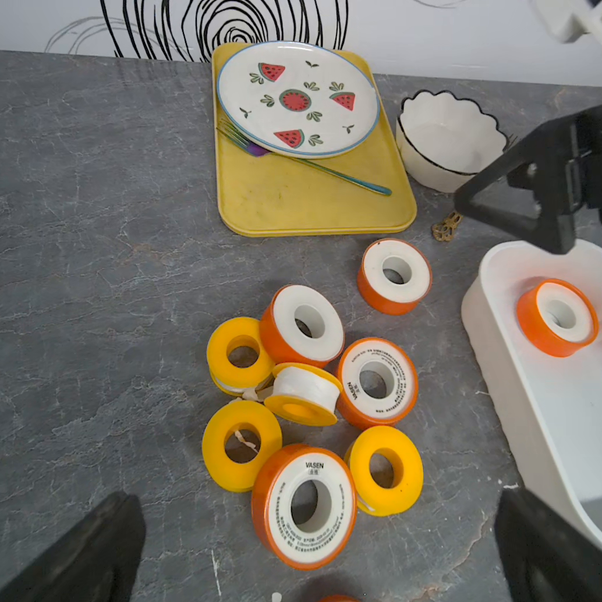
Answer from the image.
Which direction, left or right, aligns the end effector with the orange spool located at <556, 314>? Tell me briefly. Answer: Pretty sure it's right.
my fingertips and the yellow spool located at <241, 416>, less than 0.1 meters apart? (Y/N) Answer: N
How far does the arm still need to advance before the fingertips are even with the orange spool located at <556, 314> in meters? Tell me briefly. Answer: Estimated 0.289 meters.
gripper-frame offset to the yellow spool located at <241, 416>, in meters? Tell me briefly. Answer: Shift 0.057 meters left, 0.129 meters down and 0.161 meters forward.
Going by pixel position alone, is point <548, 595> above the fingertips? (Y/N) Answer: N.
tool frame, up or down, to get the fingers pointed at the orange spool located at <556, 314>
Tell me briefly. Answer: Move down.
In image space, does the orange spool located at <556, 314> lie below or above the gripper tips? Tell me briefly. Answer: In the shot, the orange spool located at <556, 314> is above the gripper tips.
